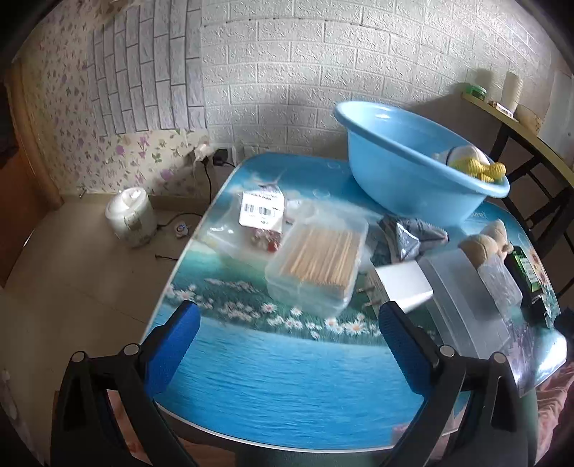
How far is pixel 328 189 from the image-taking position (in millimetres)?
264

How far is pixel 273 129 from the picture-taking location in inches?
26.74

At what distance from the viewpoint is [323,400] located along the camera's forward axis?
111 mm

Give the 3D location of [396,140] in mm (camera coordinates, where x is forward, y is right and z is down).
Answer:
(313, 184, -168)

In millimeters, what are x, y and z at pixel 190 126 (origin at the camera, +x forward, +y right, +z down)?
(690, -368, -426)

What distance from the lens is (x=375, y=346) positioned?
0.446 ft

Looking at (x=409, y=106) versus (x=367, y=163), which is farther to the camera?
(x=409, y=106)

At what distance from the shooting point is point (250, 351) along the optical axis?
0.435ft

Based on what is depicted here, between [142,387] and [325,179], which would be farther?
[325,179]

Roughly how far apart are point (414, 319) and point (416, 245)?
0.074 metres

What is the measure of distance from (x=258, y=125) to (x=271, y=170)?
19.17 inches

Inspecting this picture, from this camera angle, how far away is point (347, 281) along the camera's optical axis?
14.6 cm

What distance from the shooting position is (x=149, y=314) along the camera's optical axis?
66.0 cm

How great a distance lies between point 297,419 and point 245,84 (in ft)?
2.542

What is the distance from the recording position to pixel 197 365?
0.122 m

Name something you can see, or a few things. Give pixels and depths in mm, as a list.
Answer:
- white rice cooker (131, 216): 724 mm
- white block (402, 284): 143 mm
- barcode label (260, 216): 184 mm
- blue basin (413, 180): 176 mm
- grey foil packet (409, 234): 187 mm

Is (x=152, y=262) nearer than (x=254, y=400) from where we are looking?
No

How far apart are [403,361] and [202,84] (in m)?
0.828
